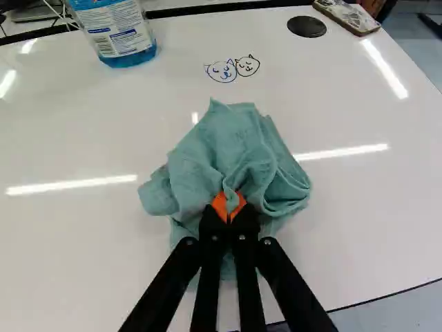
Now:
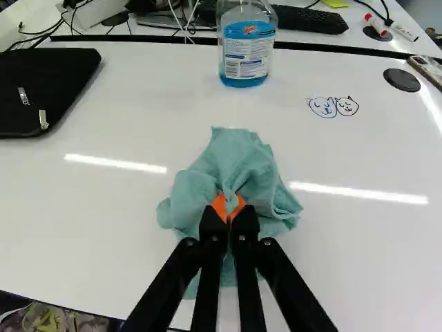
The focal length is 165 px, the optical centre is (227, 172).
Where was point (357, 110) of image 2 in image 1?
[258, 68]
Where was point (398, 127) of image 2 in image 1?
[301, 77]
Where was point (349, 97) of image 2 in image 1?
[249, 55]
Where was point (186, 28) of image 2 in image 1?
[64, 15]
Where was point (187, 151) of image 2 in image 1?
[63, 153]
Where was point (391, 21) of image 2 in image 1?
out of view
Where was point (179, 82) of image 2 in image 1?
[57, 76]
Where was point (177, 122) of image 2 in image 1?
[52, 123]
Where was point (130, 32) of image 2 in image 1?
[5, 34]
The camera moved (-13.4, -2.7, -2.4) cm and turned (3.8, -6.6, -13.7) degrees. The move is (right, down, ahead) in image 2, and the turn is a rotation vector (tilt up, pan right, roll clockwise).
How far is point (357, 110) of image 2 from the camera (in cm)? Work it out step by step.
Same point in image 1: (258, 68)
Lens distortion: small
Without the rotation = (258, 68) rotated by (-3.8, 6.6, 13.7) degrees = (299, 92)
Disparity in x = 299 - 357 = -58 px
Pixels from centre = 299 - 227 = 72 px
Depth = (focal length * move right - pixels from centre * move ahead) / disparity = (165 * (-13.4) - 72 * (-2.4)) / (-58) = (-2211 - (-172.8)) / (-58) = -2038.2 / (-58) = 35.1 cm
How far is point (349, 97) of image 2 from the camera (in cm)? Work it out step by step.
Same point in image 1: (249, 55)
Lens distortion: small
Without the rotation = (249, 55) rotated by (-3.8, 6.6, 13.7) degrees = (293, 78)
Disparity in x = 293 - 349 = -56 px
Pixels from centre = 293 - 227 = 66 px
Depth = (focal length * move right - pixels from centre * move ahead) / disparity = (165 * (-13.4) - 66 * (-2.4)) / (-56) = (-2211 - (-158.4)) / (-56) = -2052.6 / (-56) = 36.7 cm
